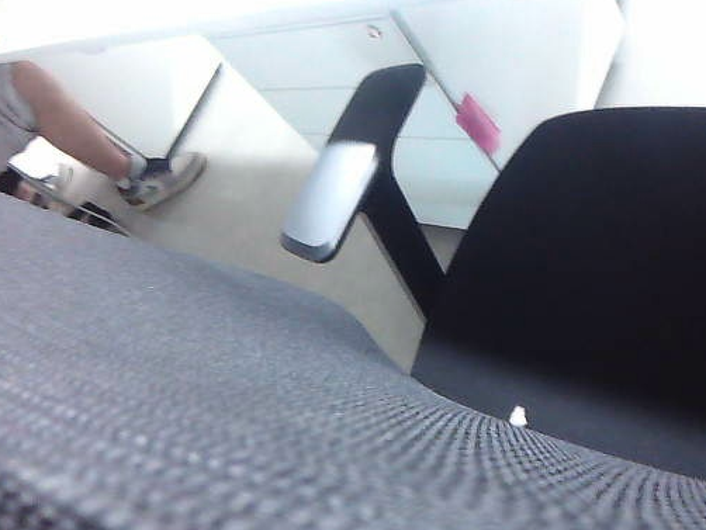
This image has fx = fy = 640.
The white drawer cabinet at [349, 69] lies at a distance from the armrests at [334, 197] of about 16.2 in.
Between the white drawer cabinet at [349, 69] and the seat at [671, 266], the one more in the foreground is the seat.
Between the pink tag at [478, 123] and pixel [484, 332], the greater distance from the camera belongs to the pink tag at [478, 123].
Comparing the armrests at [334, 197] with pixel [58, 167], the object at greater depth is pixel [58, 167].
The straight-line distance between the seat at [671, 266] and the pink tag at [478, 123] is 19.1 in.
Pixel [393, 286] lies at roughly 54.8 in from the camera.
From the lens, pixel [553, 243] is about 24.2 in away.
The range from the camera to pixel [273, 68] is 40.8 in.
